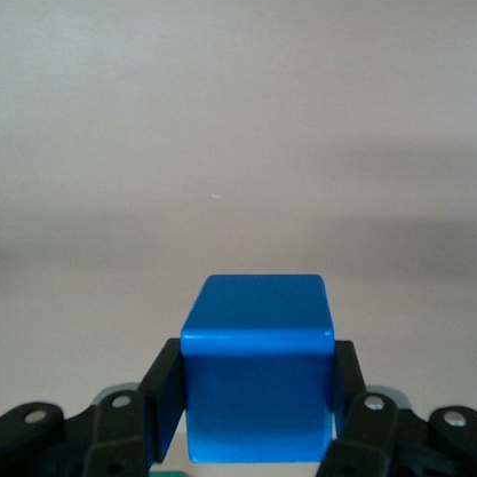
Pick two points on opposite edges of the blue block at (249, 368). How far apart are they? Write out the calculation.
Real span ~ 4.7 cm
Edge pixels: (184, 368), (333, 368)
Span in the image = 333 - 184 = 149 px
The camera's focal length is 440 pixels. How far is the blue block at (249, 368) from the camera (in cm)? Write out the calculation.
Distance from the camera = focal length * real span / span in the image = 440 * 4.7 / 149 = 13.9 cm
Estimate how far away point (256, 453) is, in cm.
14.5
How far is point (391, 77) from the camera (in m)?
0.393
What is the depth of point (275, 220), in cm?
42.6
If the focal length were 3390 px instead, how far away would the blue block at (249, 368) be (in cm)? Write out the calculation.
Distance from the camera = focal length * real span / span in the image = 3390 * 4.7 / 149 = 106.9 cm
